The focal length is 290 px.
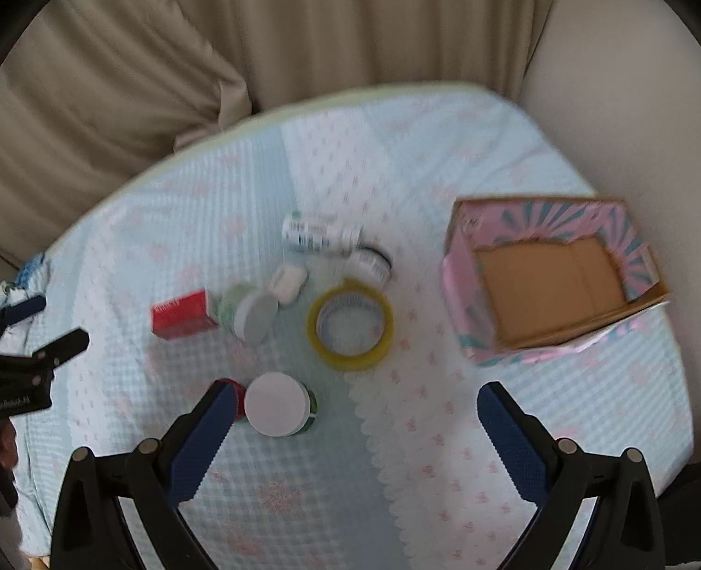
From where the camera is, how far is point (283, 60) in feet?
1.668

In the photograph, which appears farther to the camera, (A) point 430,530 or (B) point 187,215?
(B) point 187,215

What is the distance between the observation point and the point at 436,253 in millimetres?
364

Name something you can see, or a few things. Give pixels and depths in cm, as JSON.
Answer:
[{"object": "red box", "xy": [184, 313], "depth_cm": 31.8}, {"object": "yellow tape roll", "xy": [351, 323], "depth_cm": 34.1}, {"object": "light blue checked cloth", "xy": [309, 497], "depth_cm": 24.9}, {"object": "green-white bottle", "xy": [244, 313], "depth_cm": 29.9}, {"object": "white tube", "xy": [315, 233], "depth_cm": 36.2}, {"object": "white case", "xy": [290, 280], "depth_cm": 36.2}]

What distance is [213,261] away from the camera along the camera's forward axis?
391 millimetres

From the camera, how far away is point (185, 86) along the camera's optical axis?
48.1cm

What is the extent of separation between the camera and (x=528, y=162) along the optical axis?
42.4 cm

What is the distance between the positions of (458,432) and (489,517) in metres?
0.120

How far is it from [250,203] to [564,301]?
490mm

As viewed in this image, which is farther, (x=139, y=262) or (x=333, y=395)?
(x=139, y=262)

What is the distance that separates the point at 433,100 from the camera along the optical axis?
1.690ft

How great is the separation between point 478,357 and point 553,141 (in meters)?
0.766

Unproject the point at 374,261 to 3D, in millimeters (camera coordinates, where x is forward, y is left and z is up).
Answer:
(328, -28, 27)

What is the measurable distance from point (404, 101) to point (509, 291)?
0.456 metres

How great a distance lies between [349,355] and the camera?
0.322m

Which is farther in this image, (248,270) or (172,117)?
(172,117)

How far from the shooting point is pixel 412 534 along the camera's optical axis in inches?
8.61

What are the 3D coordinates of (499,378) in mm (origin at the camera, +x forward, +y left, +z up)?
(286, -172, -107)
